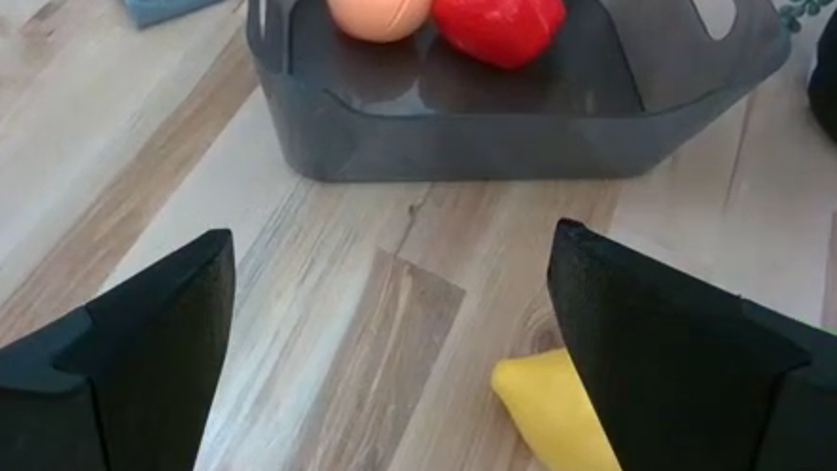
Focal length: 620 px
wrist view, how much up or down to line the jaws with the yellow toy lemon at (563, 409)?
1. 3.5 inches up
2. 3.5 inches down
2
Quick one: lateral offset from the jaws to the yellow toy lemon at (563, 409)?
1. 2.5 inches left
2. 2.5 inches right
2
Question for the scene: gripper goes 3.2 inches ahead in its facing direction — is the yellow toy lemon at (563, 409) still beyond it?
1. No
2. Yes
1
